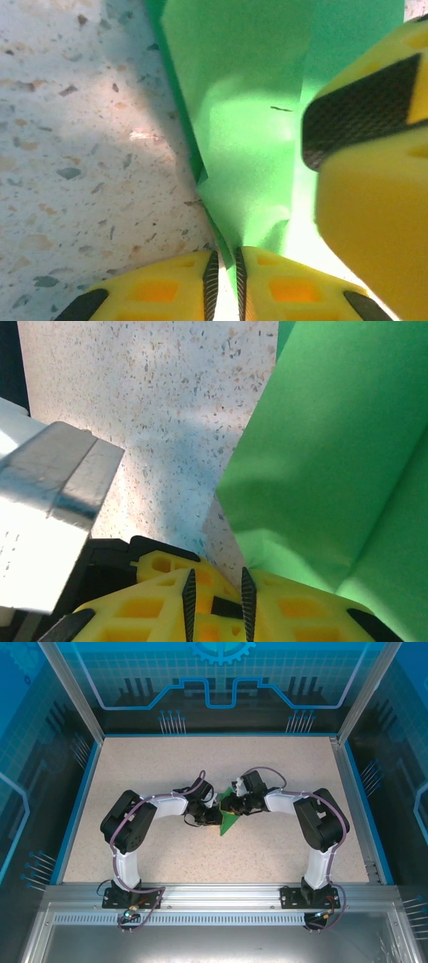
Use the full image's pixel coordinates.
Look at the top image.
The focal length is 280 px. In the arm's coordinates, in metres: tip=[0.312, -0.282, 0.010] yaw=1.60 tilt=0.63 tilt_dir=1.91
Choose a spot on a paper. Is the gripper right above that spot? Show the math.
Paper: at (257, 126)
Where the gripper would land: (224, 259)
Gap right in the picture ≈ 0.010 m
Gap up in the picture ≈ 0.044 m
Picture right, in the arm's axes = (cos(yaw), sin(yaw)) = (cos(1.60), sin(1.60)) = (-0.029, 1.000)
Picture up, in the arm's axes = (-sin(yaw), cos(yaw)) = (-1.000, -0.029)
Move = gap right × picture right + gap up × picture up = 0.010 × (-0.029, 1.000) + 0.044 × (-1.000, -0.029) = (-0.044, 0.009) m
New position = tip + move = (0.312, -0.282) + (-0.044, 0.009) = (0.268, -0.273) m
Length of the move = √((-0.044)² + 0.009²) = 0.045 m
Lined up (within 0.02 m)? 0.045 ≥ 0.02, so no
